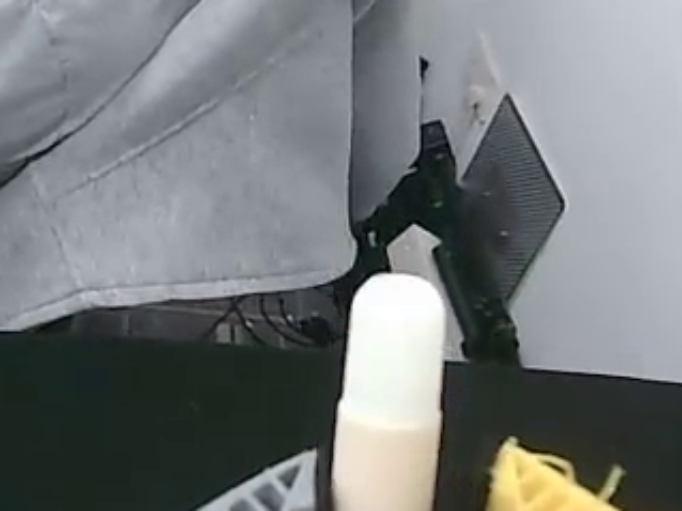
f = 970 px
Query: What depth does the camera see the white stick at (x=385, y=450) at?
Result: 5.1 in
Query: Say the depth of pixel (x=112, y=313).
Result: 19.8 in
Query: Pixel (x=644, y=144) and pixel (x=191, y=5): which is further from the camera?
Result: Pixel (x=644, y=144)
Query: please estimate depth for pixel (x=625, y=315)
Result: 41.6 in
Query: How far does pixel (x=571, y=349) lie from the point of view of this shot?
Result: 45.2 in
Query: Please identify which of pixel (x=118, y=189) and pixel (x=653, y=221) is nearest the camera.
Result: Pixel (x=118, y=189)
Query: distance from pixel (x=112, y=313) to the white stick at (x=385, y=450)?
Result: 15.5 in
